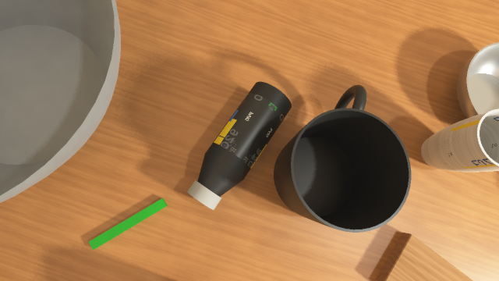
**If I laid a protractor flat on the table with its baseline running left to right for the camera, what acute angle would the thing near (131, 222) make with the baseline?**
Around 31°.

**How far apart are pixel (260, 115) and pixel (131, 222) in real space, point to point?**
Around 160 mm.

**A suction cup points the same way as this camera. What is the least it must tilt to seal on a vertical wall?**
Around 78°.

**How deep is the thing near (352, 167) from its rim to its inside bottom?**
Around 87 mm.

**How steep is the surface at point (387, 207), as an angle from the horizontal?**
Around 89°.

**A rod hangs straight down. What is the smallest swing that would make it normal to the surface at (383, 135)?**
Around 89°.

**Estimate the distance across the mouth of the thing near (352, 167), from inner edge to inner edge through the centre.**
Around 89 mm.

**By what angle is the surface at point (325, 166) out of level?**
Around 0°.

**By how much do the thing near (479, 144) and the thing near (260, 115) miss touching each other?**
Around 150 mm.

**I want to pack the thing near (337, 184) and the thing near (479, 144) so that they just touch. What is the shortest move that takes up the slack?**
Around 71 mm.

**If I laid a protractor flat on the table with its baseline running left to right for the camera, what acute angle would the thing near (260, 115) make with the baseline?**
Around 56°.

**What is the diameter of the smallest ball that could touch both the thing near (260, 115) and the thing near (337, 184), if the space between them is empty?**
Around 16 mm.

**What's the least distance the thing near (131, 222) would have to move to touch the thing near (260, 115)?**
Around 28 mm.

